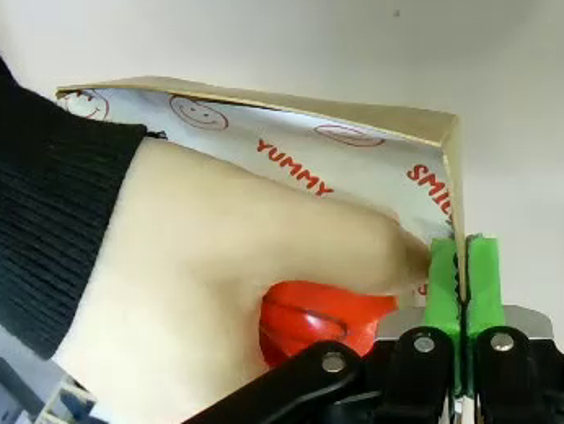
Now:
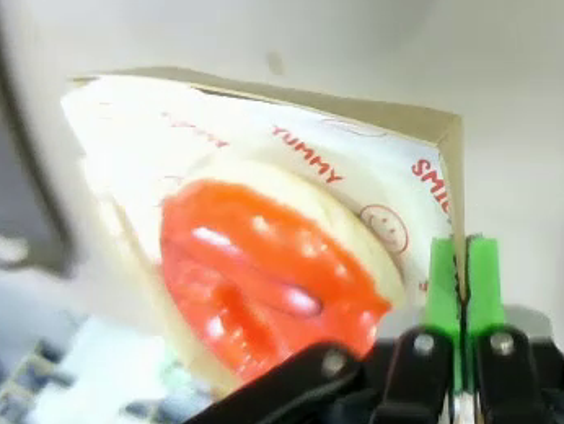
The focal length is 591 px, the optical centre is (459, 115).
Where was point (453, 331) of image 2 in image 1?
on the gripper
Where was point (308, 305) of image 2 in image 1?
out of view
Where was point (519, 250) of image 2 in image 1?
[549, 289]
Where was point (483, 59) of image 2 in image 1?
[499, 102]
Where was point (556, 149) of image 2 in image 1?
out of view
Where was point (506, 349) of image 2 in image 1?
on the gripper
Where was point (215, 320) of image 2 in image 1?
out of view
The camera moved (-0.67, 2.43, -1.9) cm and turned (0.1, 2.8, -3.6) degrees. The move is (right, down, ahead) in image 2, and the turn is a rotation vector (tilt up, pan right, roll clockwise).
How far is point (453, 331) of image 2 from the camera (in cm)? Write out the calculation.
Same point in image 1: it moves with the camera, so can't triangulate
Depth by eye: about 11.2 cm
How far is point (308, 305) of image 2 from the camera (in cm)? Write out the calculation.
Same point in image 1: out of view, so can't triangulate
Depth by eye: about 15.3 cm
